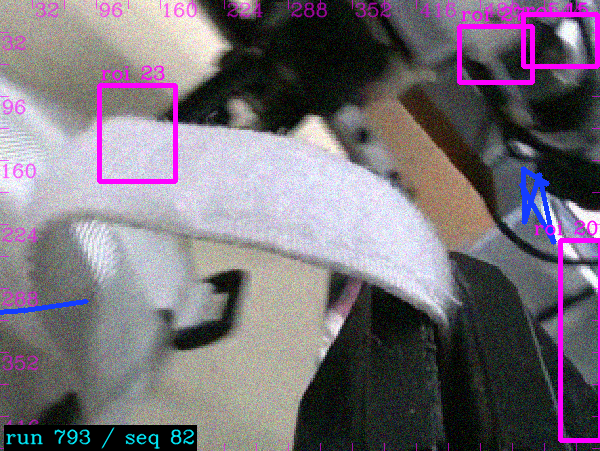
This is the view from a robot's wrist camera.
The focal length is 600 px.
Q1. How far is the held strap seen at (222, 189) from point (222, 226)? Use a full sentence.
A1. Measured point to point, the held strap seen at (222, 189) and point (222, 226) are 4 mm apart.

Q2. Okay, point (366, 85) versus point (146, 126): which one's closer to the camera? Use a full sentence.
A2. The nearer to the camera, of point (366, 85) and point (146, 126), is point (146, 126).

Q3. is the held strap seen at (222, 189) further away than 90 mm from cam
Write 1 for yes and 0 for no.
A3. 0

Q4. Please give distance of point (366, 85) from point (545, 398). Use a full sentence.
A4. Between point (366, 85) and point (545, 398), the distance is 159 mm.

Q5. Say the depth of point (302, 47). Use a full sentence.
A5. The distance between the lens and point (302, 47) is 195 mm.

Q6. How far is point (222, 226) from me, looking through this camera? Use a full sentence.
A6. The distance between the lens and point (222, 226) is 63 mm.

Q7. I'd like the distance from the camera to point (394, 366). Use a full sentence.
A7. The distance from the camera to point (394, 366) is 63 mm.

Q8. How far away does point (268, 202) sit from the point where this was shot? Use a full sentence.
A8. Measured from the camera, point (268, 202) is 65 mm away.

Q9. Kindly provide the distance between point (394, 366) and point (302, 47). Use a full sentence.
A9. The distance of point (394, 366) from point (302, 47) is about 152 mm.

